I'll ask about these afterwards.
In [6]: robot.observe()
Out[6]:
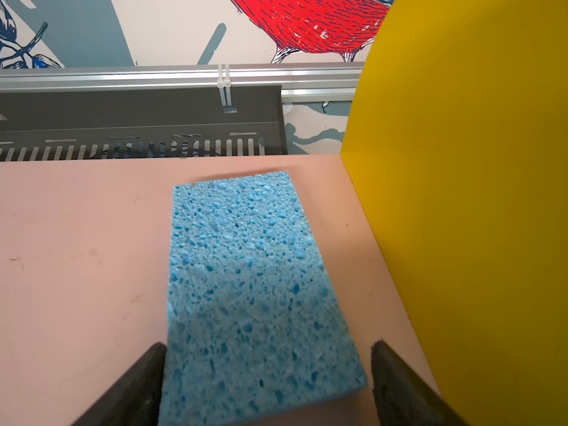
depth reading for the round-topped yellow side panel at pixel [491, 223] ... 0.081 metres
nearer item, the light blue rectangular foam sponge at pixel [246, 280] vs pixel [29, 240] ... The light blue rectangular foam sponge at pixel [246, 280]
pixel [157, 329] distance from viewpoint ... 0.111 metres
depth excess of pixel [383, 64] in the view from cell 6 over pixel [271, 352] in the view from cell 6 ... 0.044 metres
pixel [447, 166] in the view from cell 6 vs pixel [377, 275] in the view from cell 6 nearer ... Pixel [447, 166] in the view from cell 6
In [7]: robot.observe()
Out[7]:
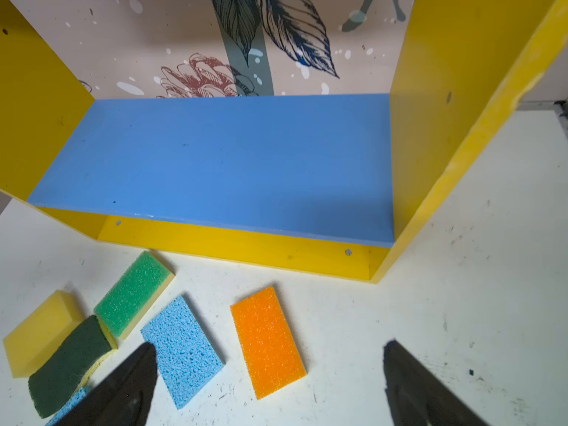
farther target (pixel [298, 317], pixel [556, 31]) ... Pixel [298, 317]
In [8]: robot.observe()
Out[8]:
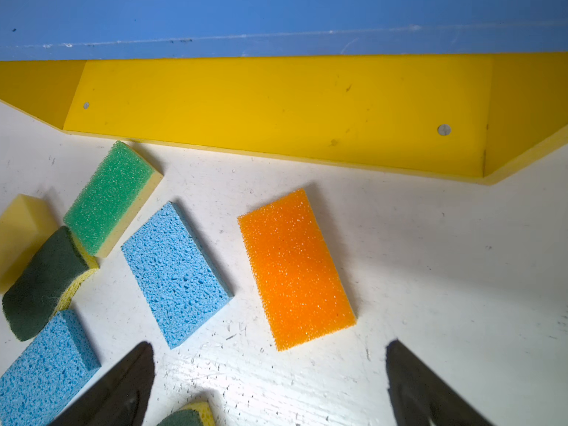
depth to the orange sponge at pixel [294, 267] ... 0.215 metres
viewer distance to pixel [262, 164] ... 0.261 metres
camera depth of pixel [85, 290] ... 0.281 metres
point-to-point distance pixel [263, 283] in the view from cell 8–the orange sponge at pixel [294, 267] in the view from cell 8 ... 0.031 metres
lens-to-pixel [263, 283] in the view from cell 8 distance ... 0.218 metres
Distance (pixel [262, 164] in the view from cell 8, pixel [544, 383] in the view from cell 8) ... 0.268 metres
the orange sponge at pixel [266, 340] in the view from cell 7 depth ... 0.335 metres
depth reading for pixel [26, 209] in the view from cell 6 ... 0.149 metres
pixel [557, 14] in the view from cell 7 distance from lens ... 0.083 metres
